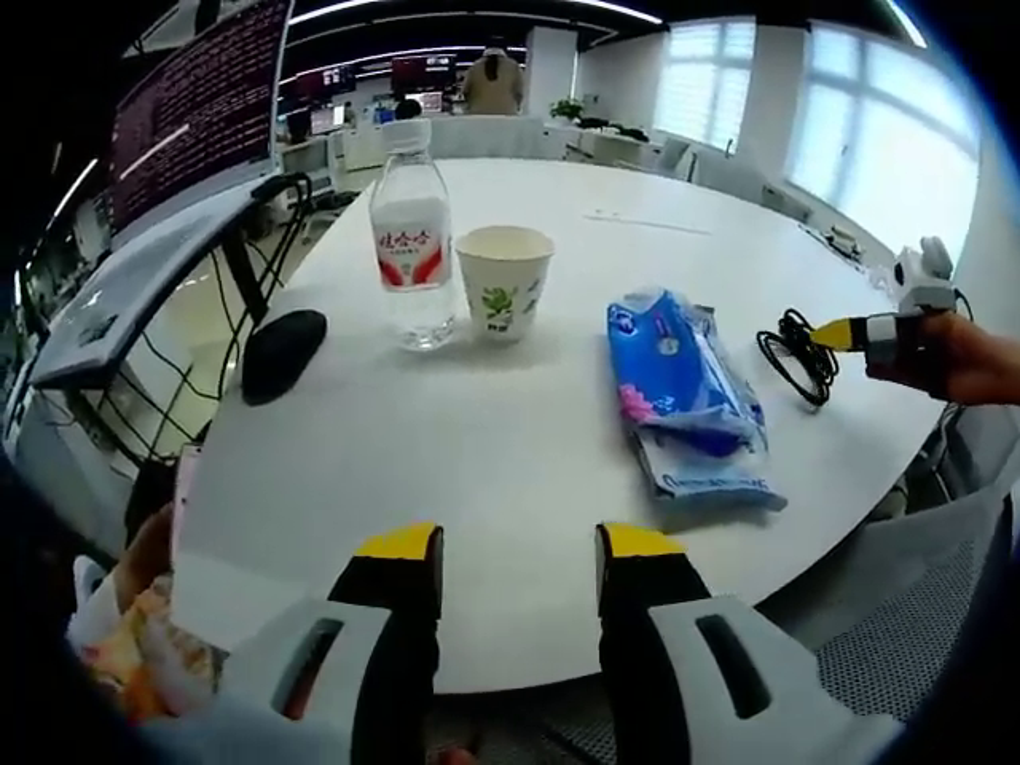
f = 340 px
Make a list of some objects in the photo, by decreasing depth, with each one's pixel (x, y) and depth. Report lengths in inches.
- green potted plant: [568, 110], 110.2 in
- computer monitor: [431, 102], 94.7 in
- black computer mouse: [276, 356], 8.7 in
- white paper cup: [504, 268], 8.6 in
- blue wet wipes pack: [698, 429], 7.6 in
- clear plastic water bottle: [408, 206], 7.0 in

